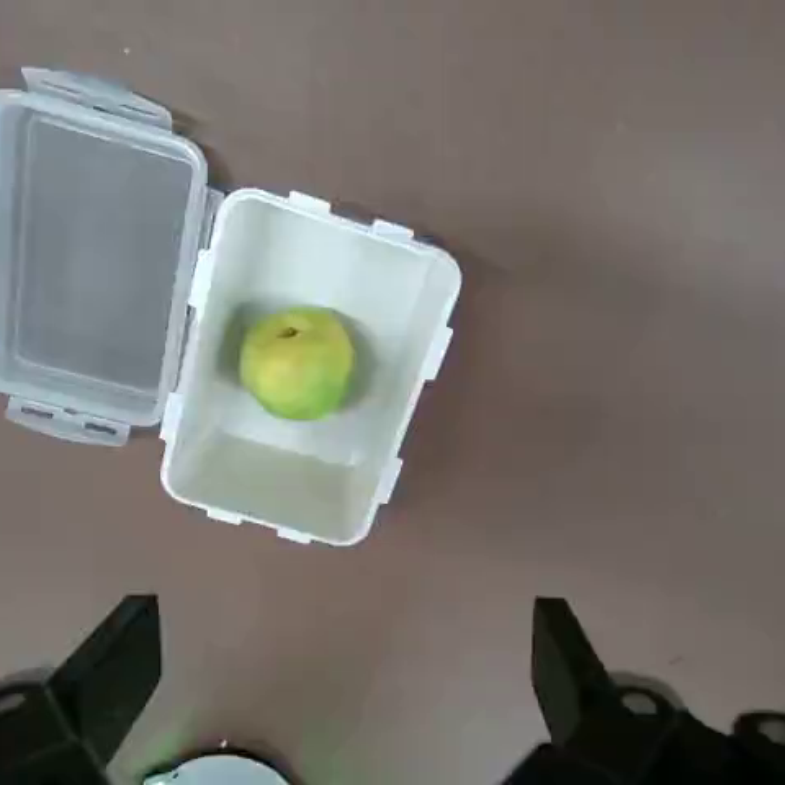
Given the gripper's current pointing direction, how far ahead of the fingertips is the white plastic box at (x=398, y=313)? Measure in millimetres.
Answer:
346 millimetres.
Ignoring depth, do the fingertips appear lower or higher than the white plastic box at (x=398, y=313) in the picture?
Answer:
Lower.
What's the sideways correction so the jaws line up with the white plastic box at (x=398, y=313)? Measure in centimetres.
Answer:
Right: 1.3 centimetres.
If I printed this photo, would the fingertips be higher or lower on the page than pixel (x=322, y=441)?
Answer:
Lower.
